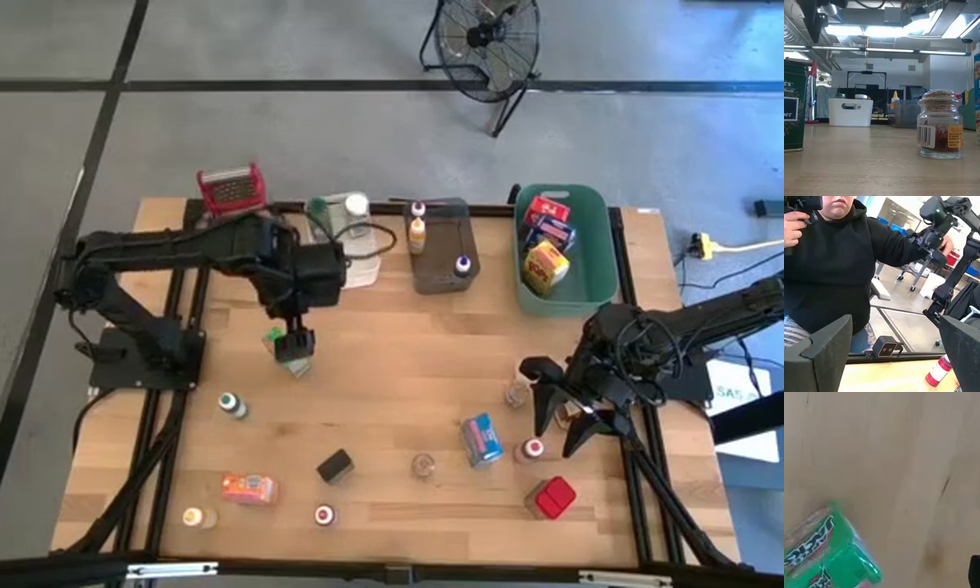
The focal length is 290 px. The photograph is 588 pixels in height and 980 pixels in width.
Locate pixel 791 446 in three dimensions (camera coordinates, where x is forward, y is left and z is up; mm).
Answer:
(290, 91, 44)

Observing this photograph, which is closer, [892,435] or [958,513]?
[892,435]

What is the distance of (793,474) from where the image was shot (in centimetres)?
29.4

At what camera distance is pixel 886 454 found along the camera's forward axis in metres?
0.314

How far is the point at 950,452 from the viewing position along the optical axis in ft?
1.084

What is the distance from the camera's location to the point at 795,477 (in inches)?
11.63

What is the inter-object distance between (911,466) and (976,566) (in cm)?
22.5

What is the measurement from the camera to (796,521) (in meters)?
0.302

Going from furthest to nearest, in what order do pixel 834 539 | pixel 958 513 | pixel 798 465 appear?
1. pixel 958 513
2. pixel 798 465
3. pixel 834 539

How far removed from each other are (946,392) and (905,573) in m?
0.202

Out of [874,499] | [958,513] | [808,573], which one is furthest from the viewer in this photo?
[958,513]

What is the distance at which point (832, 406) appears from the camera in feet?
0.966

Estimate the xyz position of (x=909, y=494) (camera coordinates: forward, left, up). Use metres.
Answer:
(0.327, -0.029, -0.006)

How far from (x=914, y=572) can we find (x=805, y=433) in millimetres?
197

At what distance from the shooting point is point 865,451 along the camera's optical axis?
309mm

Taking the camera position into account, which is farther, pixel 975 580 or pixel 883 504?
pixel 883 504

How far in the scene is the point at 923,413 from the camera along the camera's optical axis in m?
0.317

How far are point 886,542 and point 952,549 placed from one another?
79 millimetres

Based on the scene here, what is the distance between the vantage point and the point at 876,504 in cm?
32.0

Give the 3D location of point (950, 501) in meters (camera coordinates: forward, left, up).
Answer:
(0.339, -0.075, -0.014)

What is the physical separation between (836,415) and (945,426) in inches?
4.57

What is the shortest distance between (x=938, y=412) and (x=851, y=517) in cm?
14.3

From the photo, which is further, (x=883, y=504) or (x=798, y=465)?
(x=883, y=504)
